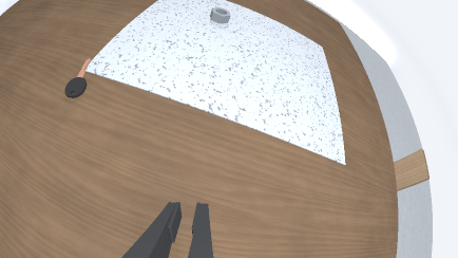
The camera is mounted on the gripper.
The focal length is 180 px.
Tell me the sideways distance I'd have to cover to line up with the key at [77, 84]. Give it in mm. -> 112 mm left
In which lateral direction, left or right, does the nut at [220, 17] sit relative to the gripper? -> right
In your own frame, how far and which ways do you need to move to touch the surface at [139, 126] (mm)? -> 44 mm left, 45 mm up and 40 mm forward
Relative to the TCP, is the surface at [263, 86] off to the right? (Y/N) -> Y
